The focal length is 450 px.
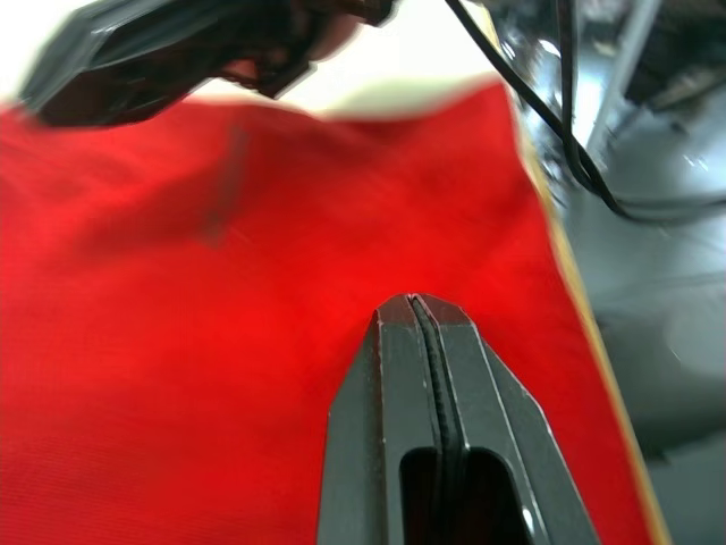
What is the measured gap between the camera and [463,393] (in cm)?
6.3

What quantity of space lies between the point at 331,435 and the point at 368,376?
0.011 m

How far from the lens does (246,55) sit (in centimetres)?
13.7

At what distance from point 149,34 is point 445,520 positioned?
0.122 meters

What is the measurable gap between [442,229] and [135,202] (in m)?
0.102

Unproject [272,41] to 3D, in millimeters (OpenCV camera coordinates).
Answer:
(-29, -73, 139)

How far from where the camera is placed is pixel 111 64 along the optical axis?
10.7 centimetres

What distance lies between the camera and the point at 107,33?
4.12 inches

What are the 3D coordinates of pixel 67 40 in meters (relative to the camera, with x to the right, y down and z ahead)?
(-0.072, -0.057, 0.107)

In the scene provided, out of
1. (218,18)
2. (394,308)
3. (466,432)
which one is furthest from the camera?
(218,18)

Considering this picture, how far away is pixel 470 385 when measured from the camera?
6.4 centimetres

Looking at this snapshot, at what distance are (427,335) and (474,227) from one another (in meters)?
0.076

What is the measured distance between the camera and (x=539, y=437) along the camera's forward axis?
2.35 inches

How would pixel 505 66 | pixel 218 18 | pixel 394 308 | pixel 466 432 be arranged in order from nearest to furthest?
pixel 466 432
pixel 394 308
pixel 218 18
pixel 505 66

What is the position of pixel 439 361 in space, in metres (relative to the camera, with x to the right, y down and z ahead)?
(0.012, 0.014, 0.068)

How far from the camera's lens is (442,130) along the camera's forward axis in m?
0.175

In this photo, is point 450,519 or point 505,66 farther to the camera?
point 505,66

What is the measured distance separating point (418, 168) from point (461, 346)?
0.341 ft

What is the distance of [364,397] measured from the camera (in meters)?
0.064

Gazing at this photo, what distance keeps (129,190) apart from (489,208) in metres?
0.122

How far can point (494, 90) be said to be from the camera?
19.6cm

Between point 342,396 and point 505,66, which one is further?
point 505,66

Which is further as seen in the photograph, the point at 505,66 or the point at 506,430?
the point at 505,66
